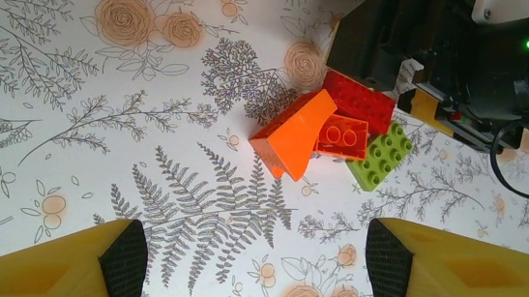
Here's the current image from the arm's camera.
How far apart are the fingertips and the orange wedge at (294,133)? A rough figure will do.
approximately 18 cm

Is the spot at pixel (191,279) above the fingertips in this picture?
no

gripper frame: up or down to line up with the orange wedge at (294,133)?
down

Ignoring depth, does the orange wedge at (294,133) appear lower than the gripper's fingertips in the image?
no

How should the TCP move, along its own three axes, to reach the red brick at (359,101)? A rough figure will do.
9 cm right, 7 cm down, 21 cm forward

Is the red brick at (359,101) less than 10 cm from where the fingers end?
no

